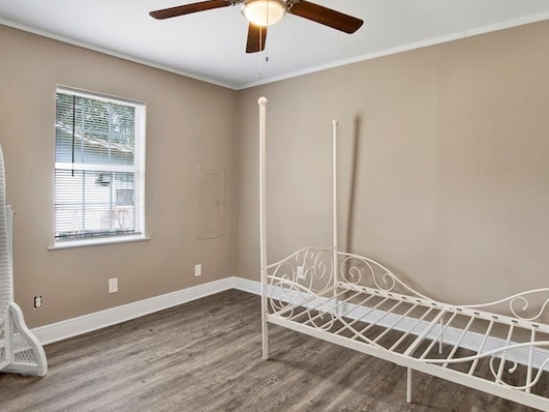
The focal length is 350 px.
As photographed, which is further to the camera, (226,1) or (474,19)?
(474,19)

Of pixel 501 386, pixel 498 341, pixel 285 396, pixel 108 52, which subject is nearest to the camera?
pixel 501 386

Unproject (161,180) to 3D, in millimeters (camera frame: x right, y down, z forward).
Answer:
(-1202, -272, 3734)

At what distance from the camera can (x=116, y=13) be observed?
2.54 m

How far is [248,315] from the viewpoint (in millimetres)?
3630

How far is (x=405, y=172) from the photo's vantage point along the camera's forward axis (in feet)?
10.4

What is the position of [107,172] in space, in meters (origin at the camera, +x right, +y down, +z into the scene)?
(-1.62, -0.33, 3.39)

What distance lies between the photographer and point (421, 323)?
3.14m

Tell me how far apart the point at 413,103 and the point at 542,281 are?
67.8 inches

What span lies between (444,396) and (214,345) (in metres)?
1.74

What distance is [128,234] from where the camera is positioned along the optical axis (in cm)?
360

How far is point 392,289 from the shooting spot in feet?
10.7

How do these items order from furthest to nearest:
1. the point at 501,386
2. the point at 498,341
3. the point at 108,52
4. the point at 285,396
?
the point at 108,52
the point at 498,341
the point at 285,396
the point at 501,386

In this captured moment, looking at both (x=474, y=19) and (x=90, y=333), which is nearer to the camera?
(x=474, y=19)

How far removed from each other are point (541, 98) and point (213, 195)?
10.7 feet

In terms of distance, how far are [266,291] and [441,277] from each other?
1.51 metres

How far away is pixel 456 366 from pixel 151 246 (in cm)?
295

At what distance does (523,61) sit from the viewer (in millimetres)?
2590

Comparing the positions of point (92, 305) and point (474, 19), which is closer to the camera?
point (474, 19)

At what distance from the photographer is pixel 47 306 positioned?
9.74 ft

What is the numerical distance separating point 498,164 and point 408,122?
80cm

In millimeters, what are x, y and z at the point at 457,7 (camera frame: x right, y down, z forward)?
(1286, -1392, 2428)

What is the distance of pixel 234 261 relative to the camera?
15.0 feet
